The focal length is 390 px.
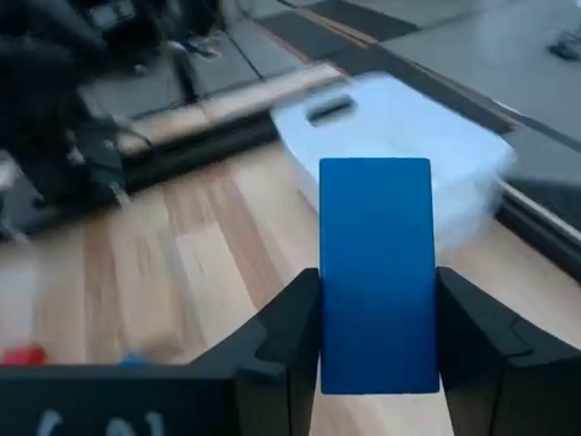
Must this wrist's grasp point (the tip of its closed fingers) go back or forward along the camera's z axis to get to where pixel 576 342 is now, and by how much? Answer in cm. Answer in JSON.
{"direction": "forward", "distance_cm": 13.8}

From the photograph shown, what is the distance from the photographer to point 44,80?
0.792 ft

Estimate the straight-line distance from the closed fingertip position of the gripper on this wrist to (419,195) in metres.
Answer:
0.029

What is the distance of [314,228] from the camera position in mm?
380

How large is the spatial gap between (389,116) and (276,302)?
15.09 inches

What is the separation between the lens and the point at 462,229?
1.014 feet

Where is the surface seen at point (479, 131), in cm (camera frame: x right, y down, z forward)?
(15.7, -7.2, 31.1)

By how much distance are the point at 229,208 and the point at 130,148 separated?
0.185 meters

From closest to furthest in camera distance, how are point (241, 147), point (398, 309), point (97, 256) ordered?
point (398, 309) → point (97, 256) → point (241, 147)

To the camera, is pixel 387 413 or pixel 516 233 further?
pixel 516 233

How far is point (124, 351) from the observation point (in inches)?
12.42

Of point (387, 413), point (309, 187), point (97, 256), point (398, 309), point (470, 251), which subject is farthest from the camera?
point (97, 256)

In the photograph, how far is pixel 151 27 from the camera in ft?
0.989

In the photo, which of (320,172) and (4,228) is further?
(4,228)

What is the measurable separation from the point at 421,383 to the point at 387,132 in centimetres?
38.1

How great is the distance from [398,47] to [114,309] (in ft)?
10.053

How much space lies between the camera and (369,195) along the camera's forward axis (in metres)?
0.099

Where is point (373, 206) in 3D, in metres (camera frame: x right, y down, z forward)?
(0.021, -0.003, 0.098)

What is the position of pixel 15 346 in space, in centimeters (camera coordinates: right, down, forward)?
(-22.0, 10.4, 34.0)

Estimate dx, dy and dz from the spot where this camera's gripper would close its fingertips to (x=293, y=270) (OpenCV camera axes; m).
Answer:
(-0.019, 0.026, 0.237)

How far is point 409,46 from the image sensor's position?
2.924m

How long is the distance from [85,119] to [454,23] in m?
3.437

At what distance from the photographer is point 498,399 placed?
6.1cm

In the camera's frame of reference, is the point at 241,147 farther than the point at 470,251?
Yes

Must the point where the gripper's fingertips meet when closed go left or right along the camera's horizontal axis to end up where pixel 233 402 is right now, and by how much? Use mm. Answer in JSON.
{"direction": "left", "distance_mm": 29}

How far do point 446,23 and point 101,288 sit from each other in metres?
3.567

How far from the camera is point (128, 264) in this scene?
1.278 ft
